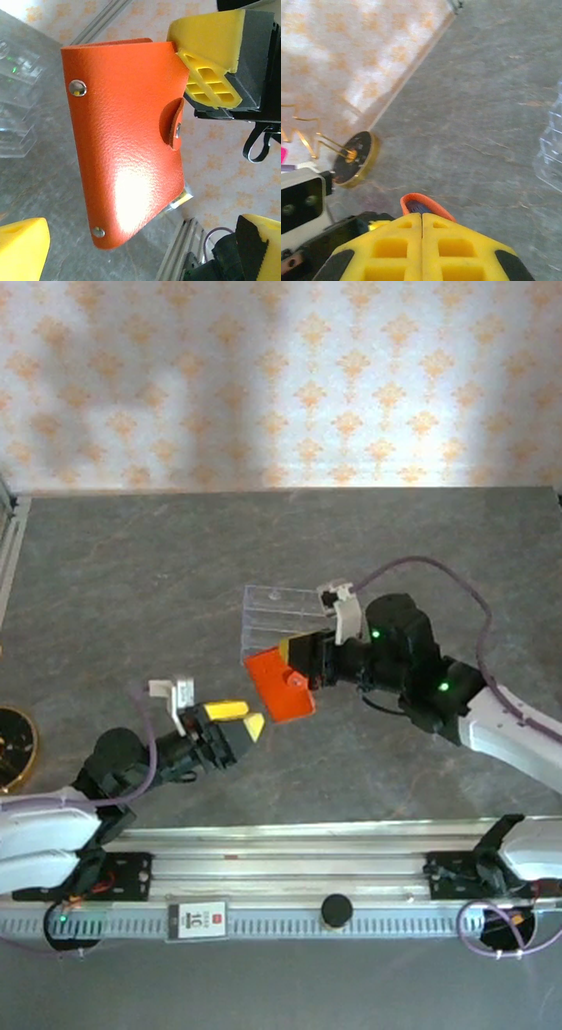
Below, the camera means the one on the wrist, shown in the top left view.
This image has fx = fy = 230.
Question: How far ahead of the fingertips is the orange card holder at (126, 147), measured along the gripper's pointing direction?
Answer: 3.2 cm forward.

